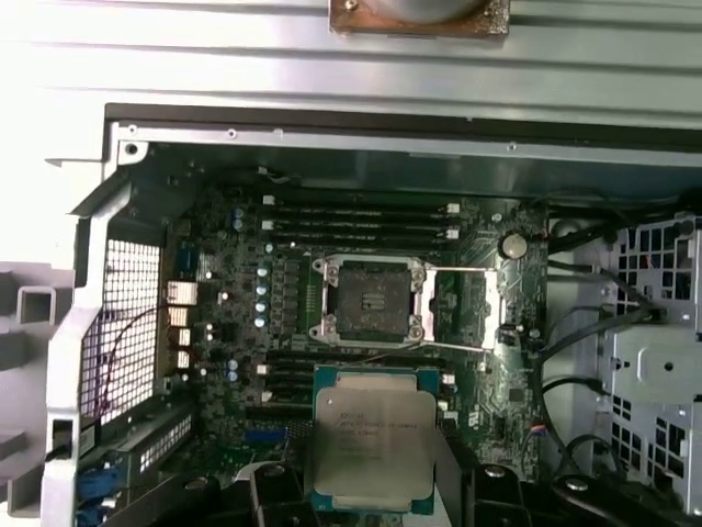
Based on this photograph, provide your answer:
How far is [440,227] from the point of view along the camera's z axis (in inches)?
14.04

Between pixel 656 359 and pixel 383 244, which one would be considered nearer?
pixel 656 359

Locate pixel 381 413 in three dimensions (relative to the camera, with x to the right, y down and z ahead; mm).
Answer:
(11, 51, 154)

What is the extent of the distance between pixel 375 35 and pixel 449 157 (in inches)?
8.90

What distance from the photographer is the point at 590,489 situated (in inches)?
4.06

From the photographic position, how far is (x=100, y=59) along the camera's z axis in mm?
389

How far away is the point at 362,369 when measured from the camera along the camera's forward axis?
16.5 centimetres

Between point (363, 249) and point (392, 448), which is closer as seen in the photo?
point (392, 448)

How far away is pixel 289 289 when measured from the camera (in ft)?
1.166

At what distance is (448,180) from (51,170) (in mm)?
349

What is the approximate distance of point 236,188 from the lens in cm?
35.8

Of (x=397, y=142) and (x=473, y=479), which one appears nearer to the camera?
(x=473, y=479)

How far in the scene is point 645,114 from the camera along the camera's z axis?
0.386m

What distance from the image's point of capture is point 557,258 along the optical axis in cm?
37.8

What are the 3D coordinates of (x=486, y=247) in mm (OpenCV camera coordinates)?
(114, -17, 361)

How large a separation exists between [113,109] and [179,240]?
150mm

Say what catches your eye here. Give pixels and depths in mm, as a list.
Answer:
- cpu (372, 440): 153 mm

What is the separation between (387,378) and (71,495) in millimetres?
173
